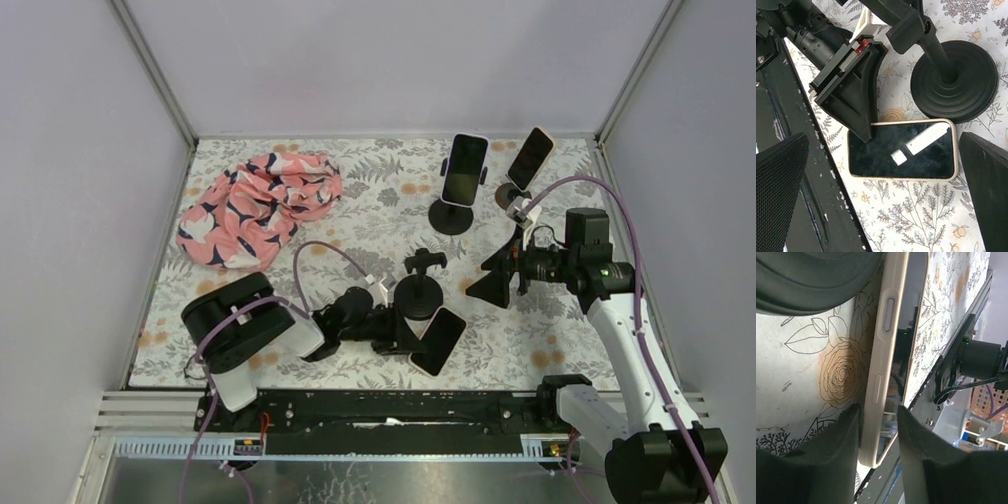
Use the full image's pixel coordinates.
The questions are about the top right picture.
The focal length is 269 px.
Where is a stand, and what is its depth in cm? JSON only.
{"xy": [955, 87], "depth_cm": 33.8}
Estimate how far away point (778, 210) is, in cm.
11.0
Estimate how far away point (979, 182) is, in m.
0.12
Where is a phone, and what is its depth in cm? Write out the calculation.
Location: (902, 157)
Opposite edges: (902, 121), (902, 179)
Apparent size = 179 − 121 = 58 px
Actual size ≈ 7.2 cm
Depth = focal length × actual size / apparent size = 269 × 7.2 / 58 = 33.4 cm
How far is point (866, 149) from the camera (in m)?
0.36
